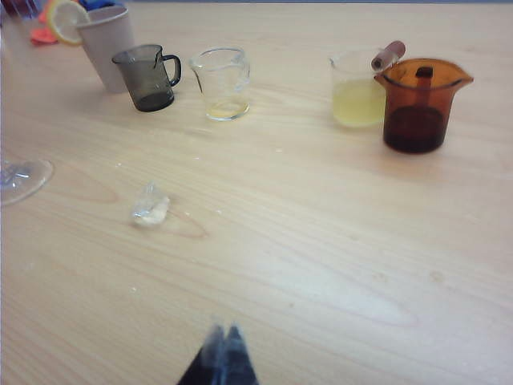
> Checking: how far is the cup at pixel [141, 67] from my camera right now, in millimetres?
410 millimetres
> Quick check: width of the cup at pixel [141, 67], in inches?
3.0 inches
